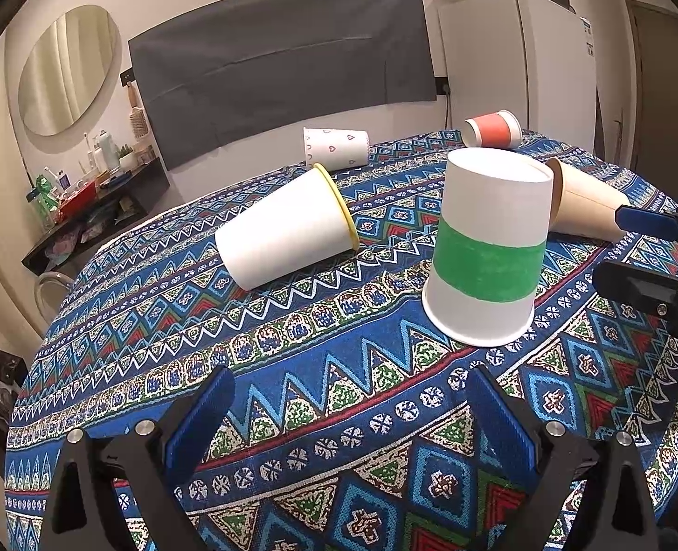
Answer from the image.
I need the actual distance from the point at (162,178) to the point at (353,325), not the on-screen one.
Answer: 1042 millimetres
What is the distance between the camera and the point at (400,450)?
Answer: 107 millimetres
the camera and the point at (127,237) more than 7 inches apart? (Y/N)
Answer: Y
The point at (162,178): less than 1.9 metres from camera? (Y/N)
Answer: Y
